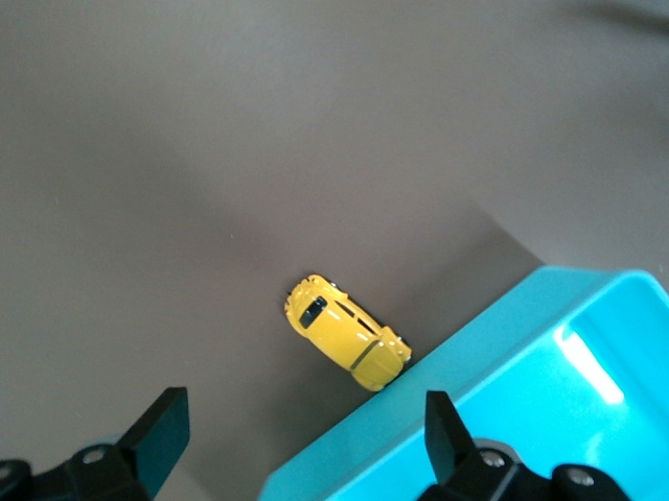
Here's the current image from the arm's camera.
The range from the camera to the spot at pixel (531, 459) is 34.4 centimetres.
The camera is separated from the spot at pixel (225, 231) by 32.3 centimetres.
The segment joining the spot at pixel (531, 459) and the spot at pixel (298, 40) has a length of 39.5 centimetres.
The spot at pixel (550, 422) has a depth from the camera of 34.1 centimetres.
